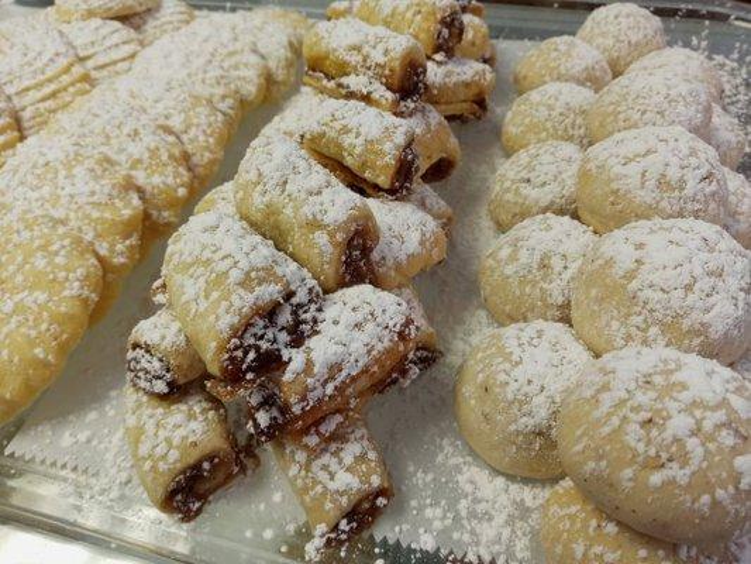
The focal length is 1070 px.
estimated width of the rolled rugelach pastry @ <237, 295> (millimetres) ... 28
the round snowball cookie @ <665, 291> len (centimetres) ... 4
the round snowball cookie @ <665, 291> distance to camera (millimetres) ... 240
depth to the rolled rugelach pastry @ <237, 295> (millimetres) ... 233
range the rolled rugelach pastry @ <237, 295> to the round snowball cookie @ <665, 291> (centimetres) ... 10
